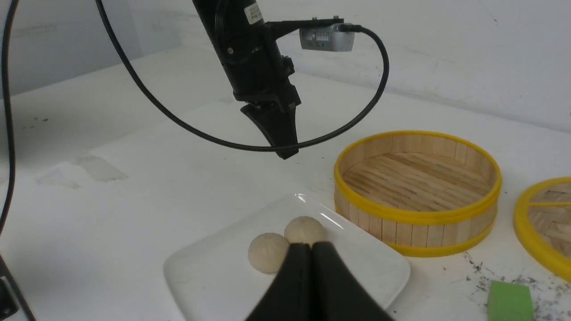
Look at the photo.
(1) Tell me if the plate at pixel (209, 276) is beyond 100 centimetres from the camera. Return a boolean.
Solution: False
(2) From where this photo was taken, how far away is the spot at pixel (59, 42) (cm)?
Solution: Roughly 129.4 centimetres
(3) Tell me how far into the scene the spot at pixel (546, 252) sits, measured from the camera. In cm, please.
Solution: Roughly 47.8 centimetres
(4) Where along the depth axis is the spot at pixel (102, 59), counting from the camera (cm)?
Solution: Roughly 141.8 centimetres
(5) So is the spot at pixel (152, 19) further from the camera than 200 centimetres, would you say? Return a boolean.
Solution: False
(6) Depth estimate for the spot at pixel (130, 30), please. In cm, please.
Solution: Roughly 154.6 centimetres
